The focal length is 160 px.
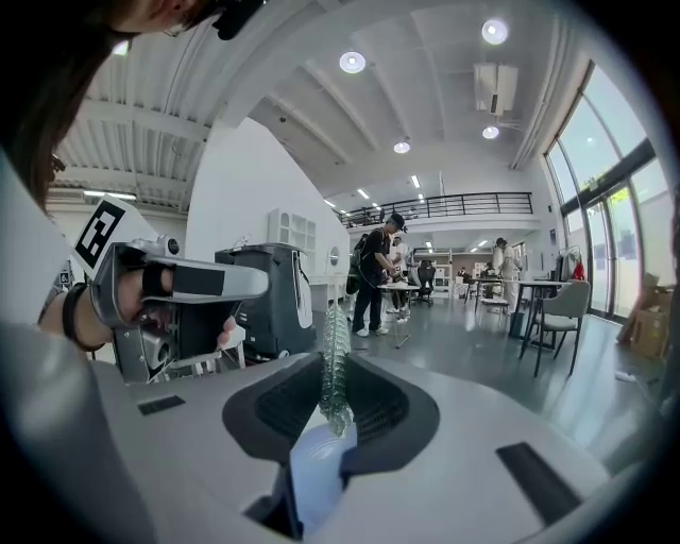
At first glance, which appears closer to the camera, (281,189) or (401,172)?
(281,189)

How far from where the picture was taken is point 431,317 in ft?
8.880

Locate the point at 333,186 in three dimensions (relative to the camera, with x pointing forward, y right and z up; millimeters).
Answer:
(6541, -146, 3885)

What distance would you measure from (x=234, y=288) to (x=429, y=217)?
615.1cm

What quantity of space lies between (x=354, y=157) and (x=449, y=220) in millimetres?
4582

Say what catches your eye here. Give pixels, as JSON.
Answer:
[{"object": "scrubber", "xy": [335, 356]}]

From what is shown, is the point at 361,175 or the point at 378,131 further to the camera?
the point at 361,175

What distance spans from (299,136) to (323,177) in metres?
2.161

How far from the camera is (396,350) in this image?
1.532 metres

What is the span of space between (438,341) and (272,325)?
1.856 meters

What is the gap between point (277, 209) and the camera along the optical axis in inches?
97.83

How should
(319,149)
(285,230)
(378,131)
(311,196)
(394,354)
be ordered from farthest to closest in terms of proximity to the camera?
(319,149), (378,131), (311,196), (285,230), (394,354)

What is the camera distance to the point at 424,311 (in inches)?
120.63

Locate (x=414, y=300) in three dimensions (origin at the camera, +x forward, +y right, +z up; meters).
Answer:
(4.140, 2.181, -0.725)

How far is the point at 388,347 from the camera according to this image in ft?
5.204

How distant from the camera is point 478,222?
3.977m

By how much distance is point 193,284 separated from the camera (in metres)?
0.092

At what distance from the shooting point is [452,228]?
4518 mm
